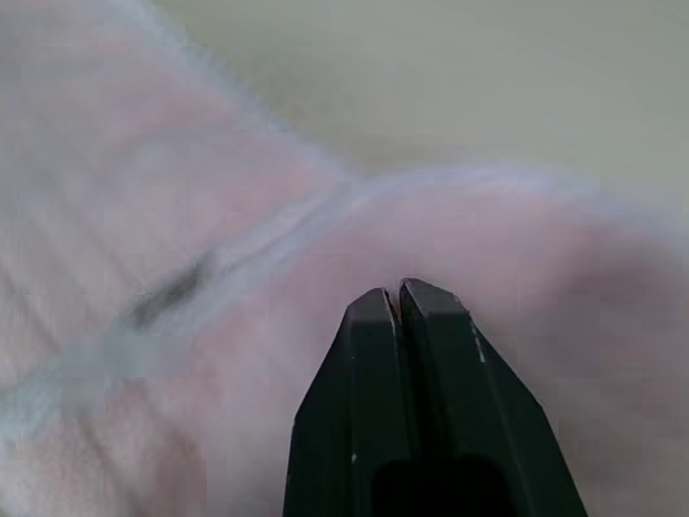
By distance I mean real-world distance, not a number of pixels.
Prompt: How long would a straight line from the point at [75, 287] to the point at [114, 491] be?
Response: About 0.049 m.

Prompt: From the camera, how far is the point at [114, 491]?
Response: About 0.085 m.

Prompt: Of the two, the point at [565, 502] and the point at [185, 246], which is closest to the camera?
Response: The point at [565, 502].

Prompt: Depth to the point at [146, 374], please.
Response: About 0.098 m.

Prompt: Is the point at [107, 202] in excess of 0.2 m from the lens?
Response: No.

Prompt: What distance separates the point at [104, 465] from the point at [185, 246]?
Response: About 0.049 m.

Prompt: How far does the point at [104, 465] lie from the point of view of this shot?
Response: About 0.087 m.

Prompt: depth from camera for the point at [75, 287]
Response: About 0.114 m.

